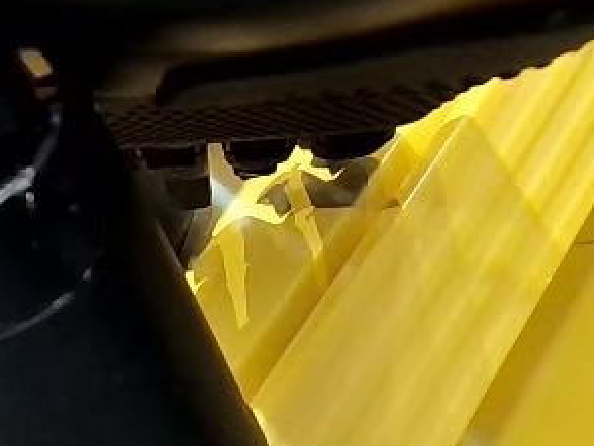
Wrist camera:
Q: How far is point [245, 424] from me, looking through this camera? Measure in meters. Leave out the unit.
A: 0.063
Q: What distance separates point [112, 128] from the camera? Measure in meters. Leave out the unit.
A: 0.069
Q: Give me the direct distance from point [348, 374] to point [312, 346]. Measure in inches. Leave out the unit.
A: 0.4
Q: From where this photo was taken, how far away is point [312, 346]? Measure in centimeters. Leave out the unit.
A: 13.2
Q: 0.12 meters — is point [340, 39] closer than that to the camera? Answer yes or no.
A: yes
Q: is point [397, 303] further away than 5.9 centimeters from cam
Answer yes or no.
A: yes
